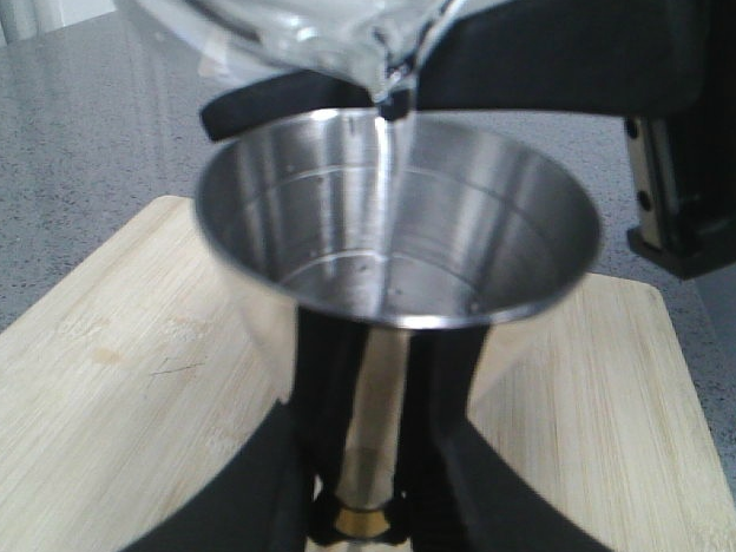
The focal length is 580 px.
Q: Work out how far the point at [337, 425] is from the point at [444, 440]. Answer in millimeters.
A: 16
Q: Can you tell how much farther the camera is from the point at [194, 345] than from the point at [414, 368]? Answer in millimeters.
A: 168
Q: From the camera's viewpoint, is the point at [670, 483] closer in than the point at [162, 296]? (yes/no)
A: yes
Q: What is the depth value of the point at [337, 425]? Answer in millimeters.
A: 81
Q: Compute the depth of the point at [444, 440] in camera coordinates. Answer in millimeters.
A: 86
